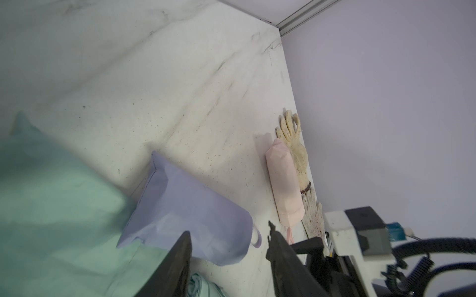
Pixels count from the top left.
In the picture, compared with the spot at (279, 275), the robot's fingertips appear higher.
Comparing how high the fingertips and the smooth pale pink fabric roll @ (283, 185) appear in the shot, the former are lower.
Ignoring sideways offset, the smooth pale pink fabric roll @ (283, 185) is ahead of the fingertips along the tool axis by 21.4 cm.
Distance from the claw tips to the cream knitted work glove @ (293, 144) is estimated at 40.7 cm.
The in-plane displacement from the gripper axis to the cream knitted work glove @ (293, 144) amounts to 16.5 cm to the right and 11.8 cm down.
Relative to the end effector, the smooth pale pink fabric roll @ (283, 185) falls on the right.
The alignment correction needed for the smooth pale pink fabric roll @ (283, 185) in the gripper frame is 10.2 cm to the right and 13.8 cm down.
